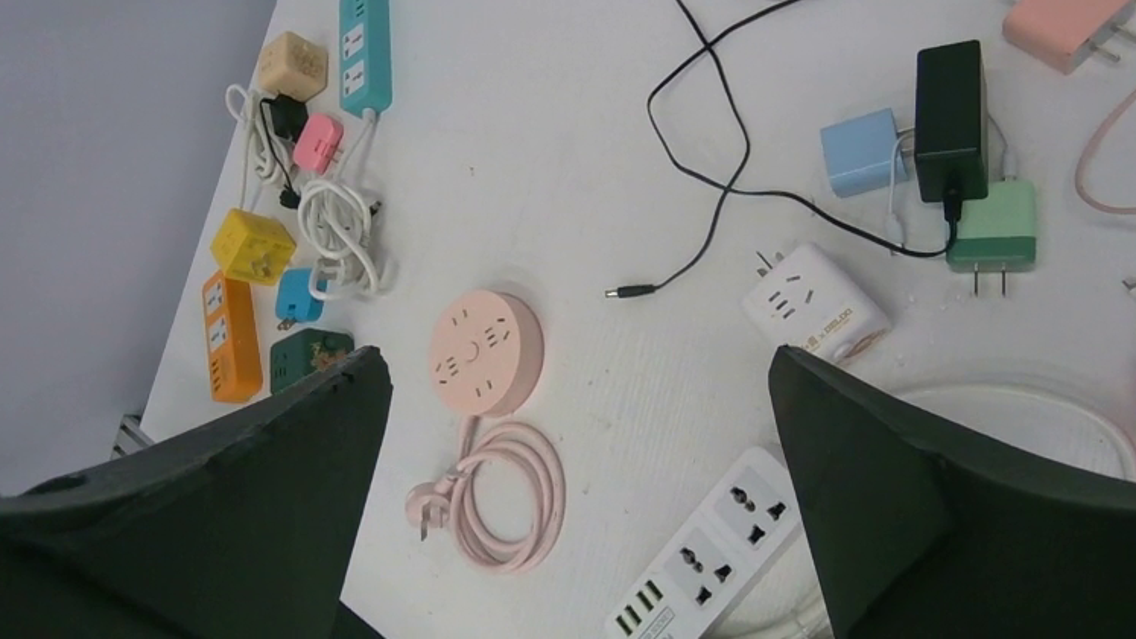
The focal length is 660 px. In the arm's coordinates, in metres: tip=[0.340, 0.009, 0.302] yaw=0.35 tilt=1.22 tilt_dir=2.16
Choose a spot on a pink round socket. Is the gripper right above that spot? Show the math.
Pink round socket: at (485, 341)
Going straight down, the gripper lands at: (852, 417)
Offset right in the picture: about -0.260 m
Offset up in the picture: about 0.067 m
Picture right, in the arm's axes = (cos(yaw), sin(yaw)) = (cos(0.35), sin(0.35)) = (0.939, 0.343)
Picture up, in the arm's axes = (-sin(yaw), cos(yaw)) = (-0.343, 0.939)
Move = offset right * picture right + offset up * picture up = -0.260 * (0.939, 0.343) + 0.067 * (-0.343, 0.939) = (-0.267, -0.026) m
Goal = tip + move = (0.340, 0.009) + (-0.267, -0.026) = (0.073, -0.017) m
Distance to move = sqrt((-0.267)^2 + (-0.026)^2) = 0.268 m
Lined up (within 0.02 m)? 0.268 >= 0.02, so no
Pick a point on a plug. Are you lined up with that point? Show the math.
Plug: at (1072, 11)
Going straight down, the gripper lands at: (852, 417)
Offset right in the picture: about 0.137 m
Offset up in the picture: about 0.200 m
Picture right, in the arm's axes = (cos(yaw), sin(yaw)) = (cos(0.35), sin(0.35)) = (0.939, 0.343)
Picture up, in the arm's axes = (-sin(yaw), cos(yaw)) = (-0.343, 0.939)
Move = offset right * picture right + offset up * picture up = 0.137 * (0.939, 0.343) + 0.200 * (-0.343, 0.939) = (0.060, 0.235) m
Goal = tip + move = (0.340, 0.009) + (0.060, 0.235) = (0.400, 0.244) m
Distance to move = sqrt(0.060^2 + 0.235^2) = 0.243 m
Lined up (within 0.02 m)? 0.243 >= 0.02, so no
